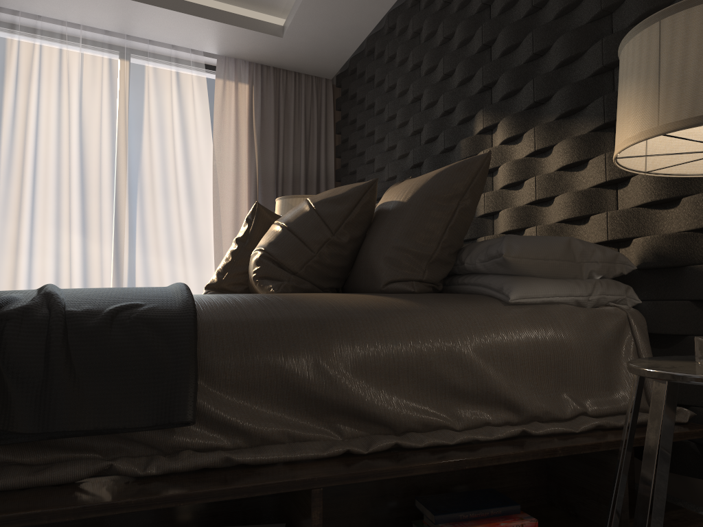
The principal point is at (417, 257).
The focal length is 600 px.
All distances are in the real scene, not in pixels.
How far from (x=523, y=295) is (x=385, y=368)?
49 centimetres

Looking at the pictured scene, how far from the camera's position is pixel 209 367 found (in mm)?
1260

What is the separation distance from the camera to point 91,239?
13.3 ft

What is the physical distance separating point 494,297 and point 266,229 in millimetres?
1040

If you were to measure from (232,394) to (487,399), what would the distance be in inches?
24.0

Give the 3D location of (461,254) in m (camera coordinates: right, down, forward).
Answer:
(0.15, -0.01, 2.07)

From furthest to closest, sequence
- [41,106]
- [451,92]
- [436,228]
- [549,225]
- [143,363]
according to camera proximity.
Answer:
[41,106] > [451,92] > [549,225] > [436,228] > [143,363]

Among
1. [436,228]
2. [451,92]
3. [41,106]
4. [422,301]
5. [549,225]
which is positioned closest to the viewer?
[422,301]

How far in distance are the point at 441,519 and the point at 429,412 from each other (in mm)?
237

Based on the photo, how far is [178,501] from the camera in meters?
1.05

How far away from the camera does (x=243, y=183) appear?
4629mm

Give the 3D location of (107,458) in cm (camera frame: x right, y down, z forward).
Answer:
(-60, 39, 116)

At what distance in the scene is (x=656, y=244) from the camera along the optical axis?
1.81 metres

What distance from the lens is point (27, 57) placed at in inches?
155

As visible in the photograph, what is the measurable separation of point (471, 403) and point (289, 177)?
3.71 m

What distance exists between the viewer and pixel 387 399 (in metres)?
1.40

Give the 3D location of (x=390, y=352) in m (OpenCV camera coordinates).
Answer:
(-0.07, 0.22, 1.42)

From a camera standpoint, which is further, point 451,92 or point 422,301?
point 451,92

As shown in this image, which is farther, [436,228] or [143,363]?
[436,228]

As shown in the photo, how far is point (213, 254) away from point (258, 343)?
3.46 metres

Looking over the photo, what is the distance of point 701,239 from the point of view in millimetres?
1711

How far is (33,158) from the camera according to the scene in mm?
3979

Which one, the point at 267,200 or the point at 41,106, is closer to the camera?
the point at 41,106
